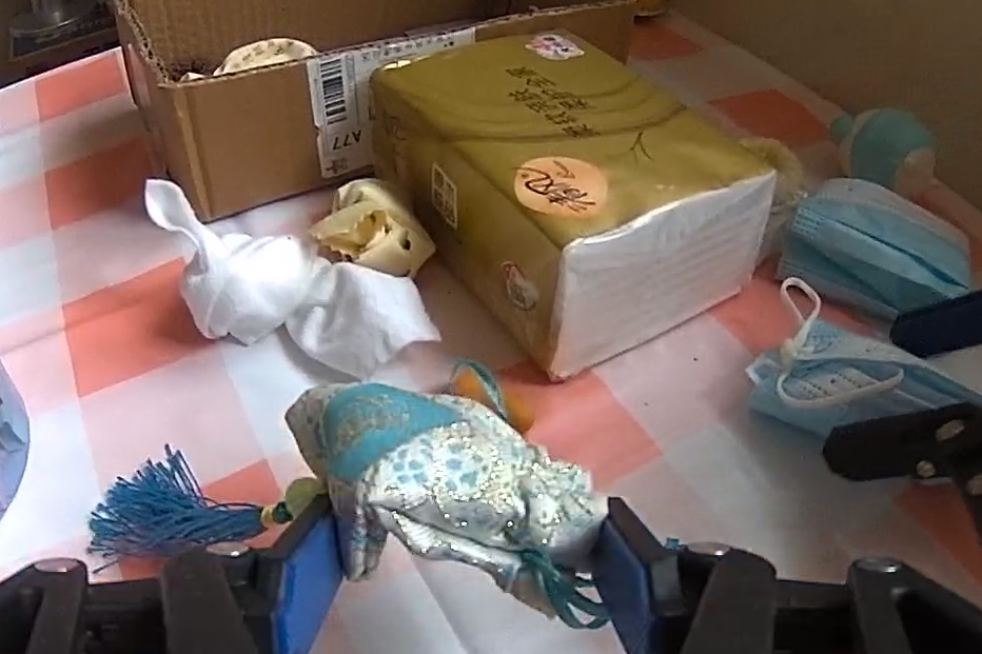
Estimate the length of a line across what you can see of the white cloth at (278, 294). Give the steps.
Physical size: about 3.7 cm
Edges: (261, 337), (302, 239)
Size in the image = sqrt((302 - 261)^2 + (337 - 239)^2) = 106 px
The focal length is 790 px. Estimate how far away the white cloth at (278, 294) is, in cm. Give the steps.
Depth = focal length * physical size / size in the image = 790 * 3.7 / 106 = 27.6 cm
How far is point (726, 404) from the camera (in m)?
0.257
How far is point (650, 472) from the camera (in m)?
0.237
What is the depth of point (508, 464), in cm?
13.9
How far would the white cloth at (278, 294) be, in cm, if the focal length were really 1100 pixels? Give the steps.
Depth = focal length * physical size / size in the image = 1100 * 3.7 / 106 = 38.4 cm
